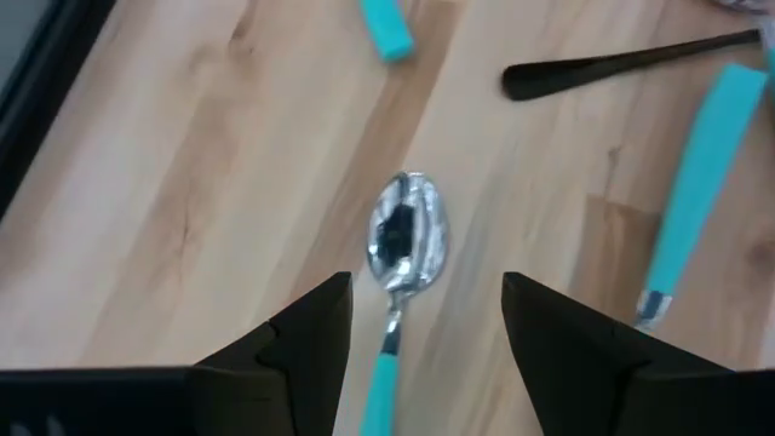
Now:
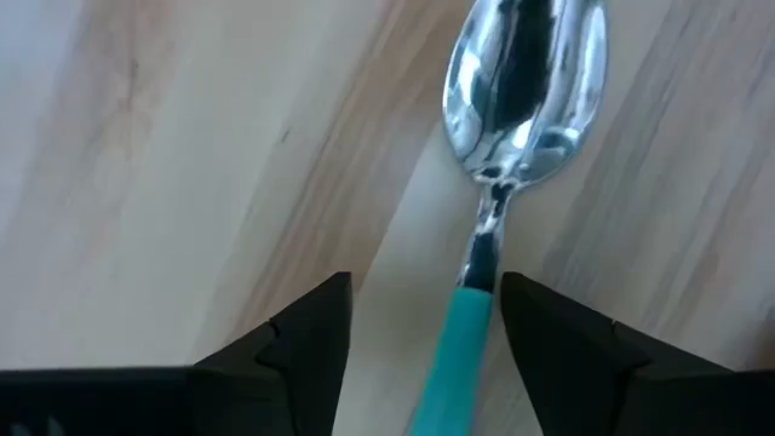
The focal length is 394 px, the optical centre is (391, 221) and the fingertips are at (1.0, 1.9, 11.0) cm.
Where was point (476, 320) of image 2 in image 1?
[390, 373]
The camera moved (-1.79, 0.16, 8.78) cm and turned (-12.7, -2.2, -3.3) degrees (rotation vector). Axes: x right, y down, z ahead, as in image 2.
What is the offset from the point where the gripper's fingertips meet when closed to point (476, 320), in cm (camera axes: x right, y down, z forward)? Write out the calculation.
In image 1: (390, 373)
Lens distortion: small
With the camera's turn undone = (390, 373) rotated by (12.7, 2.2, 3.3) degrees = (399, 279)
Parallax in x = 399 - 476 = -77 px
Pixels from centre = 399 - 391 = 8 px
Depth = (focal length * move right - pixels from centre * move ahead) / parallax = (394 * (-1.79) - 8 * 8.78) / (-77) = (-705.26 - 70.24) / (-77) = -775.5 / (-77) = 10.1 cm
Right of the camera = (x - centre x) * depth / focal length = (476 - 391) * 10.1 / 394 = 2.2 cm
Down from the camera = (y - centre y) * depth / focal length = (320 - 221) * 10.1 / 394 = 2.5 cm
From the fingertips = (right, down, depth) - fingertips = (2.2, 2.5, 10.1) - (1.0, 1.9, 11.0) = (1.2, 0.6, -0.9) cm
Is that point where the fingertips would close? yes
